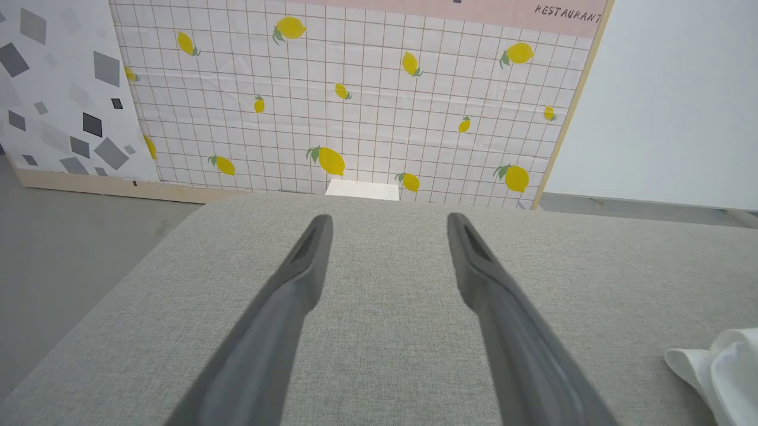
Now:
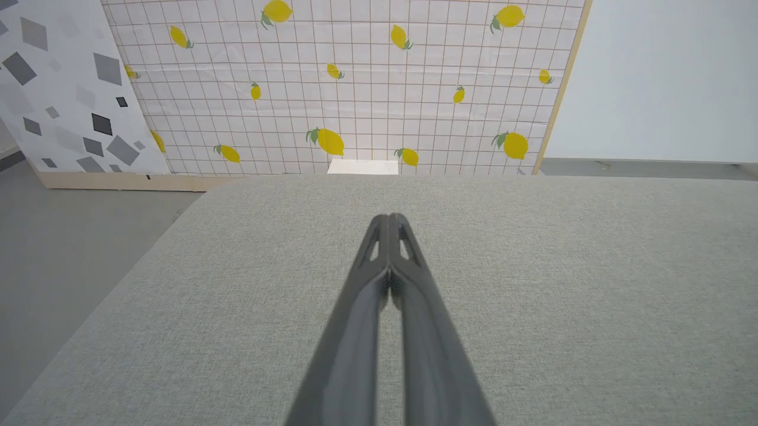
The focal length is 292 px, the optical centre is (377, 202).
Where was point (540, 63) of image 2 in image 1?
[546, 100]
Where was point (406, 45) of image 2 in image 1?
[416, 72]
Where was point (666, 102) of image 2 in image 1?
[660, 145]
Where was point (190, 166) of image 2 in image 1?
[181, 175]
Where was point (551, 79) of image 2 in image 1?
[554, 116]
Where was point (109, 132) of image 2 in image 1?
[99, 134]
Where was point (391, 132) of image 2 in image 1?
[394, 156]
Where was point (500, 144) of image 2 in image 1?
[501, 176]
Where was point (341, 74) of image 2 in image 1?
[348, 95]
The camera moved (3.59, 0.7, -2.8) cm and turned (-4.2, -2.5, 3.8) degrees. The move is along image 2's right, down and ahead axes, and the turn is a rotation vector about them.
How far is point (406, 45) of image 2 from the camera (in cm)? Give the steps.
Same point in image 1: (416, 72)
Lens distortion: small
Corrected for the turn = (416, 72) rotated by (4.2, 2.5, -3.8) degrees = (421, 42)
Disparity in x = 421 - 406 = 15 px
Pixels from centre = 421 - 377 = 44 px
Depth = (focal length * move right - pixels from centre * move ahead) / disparity = (292 * 3.59 - 44 * (-2.8)) / 15 = (1048.28 - (-123.2)) / 15 = 1171.48 / 15 = 78.1 cm
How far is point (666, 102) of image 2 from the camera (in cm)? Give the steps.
Same point in image 1: (660, 145)
Lens distortion: too large to triangulate
Depth ≈ 102.2 cm
